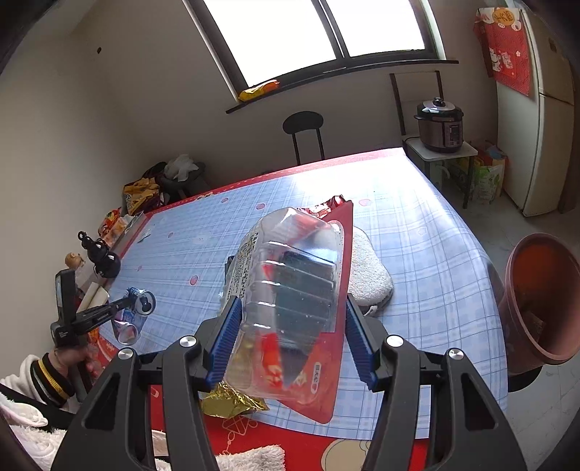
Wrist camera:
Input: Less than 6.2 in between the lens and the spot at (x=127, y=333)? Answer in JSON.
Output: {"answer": false}
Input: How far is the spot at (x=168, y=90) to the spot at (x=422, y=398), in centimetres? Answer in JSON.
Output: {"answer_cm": 178.5}
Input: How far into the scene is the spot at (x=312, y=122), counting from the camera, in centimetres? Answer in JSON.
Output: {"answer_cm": 107.6}
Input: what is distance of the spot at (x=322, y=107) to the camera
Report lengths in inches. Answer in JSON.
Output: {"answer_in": 46.3}
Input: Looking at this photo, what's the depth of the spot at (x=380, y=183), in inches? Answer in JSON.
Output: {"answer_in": 18.1}
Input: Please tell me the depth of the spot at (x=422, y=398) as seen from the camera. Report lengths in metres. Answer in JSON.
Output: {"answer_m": 0.166}
